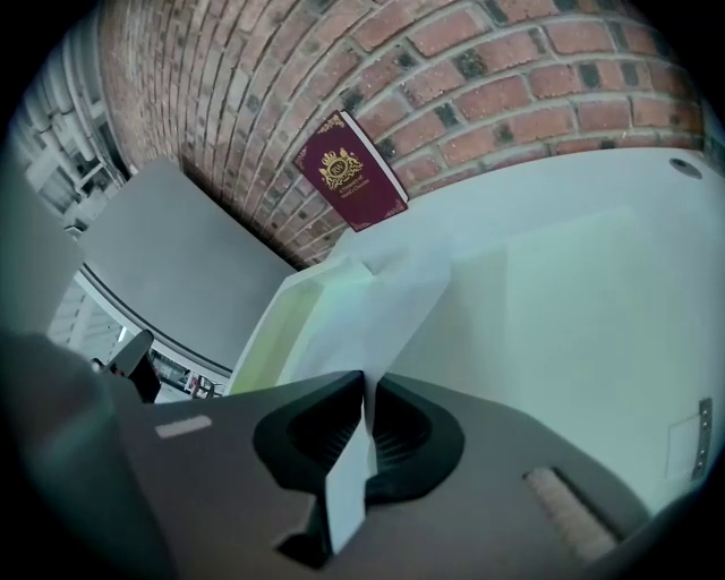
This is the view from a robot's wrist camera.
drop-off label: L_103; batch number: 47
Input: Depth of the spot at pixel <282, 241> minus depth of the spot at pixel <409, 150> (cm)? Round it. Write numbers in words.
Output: Forty-five centimetres
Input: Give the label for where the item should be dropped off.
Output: The drop-off label is L_103.
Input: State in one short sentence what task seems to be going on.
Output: The gripper seems to be handling a thin, pale sheet like paper over a light surface.
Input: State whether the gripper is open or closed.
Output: Closed, pinching a thin sheet
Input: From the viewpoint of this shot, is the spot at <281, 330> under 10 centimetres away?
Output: No
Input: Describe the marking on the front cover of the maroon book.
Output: A gold crest with lettering and ornate corners
